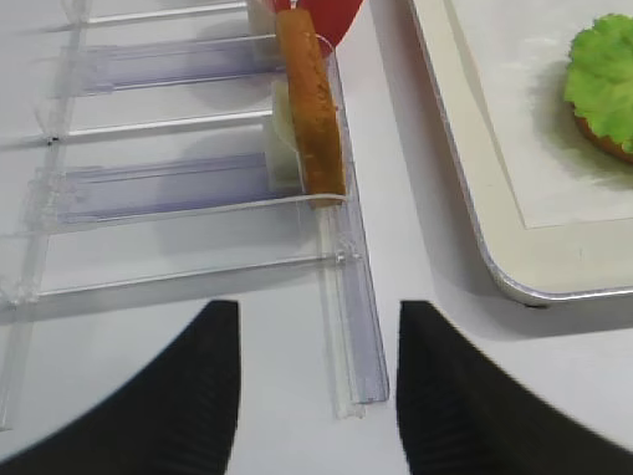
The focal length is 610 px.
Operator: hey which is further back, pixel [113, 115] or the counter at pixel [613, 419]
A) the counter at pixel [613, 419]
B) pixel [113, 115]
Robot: B)
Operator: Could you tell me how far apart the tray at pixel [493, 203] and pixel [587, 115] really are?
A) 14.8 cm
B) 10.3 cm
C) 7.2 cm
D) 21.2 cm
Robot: C)
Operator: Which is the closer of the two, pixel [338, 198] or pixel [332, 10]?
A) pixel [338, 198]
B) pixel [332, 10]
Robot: A)
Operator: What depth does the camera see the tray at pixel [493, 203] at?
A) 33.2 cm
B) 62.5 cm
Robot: A)
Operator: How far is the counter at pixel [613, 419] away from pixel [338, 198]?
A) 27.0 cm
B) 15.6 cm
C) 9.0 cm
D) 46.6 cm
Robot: B)
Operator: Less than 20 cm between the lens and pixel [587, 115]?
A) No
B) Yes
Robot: A)
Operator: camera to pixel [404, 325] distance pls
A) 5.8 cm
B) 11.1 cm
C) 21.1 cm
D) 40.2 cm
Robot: B)
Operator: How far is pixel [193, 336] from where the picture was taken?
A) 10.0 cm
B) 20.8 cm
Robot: A)
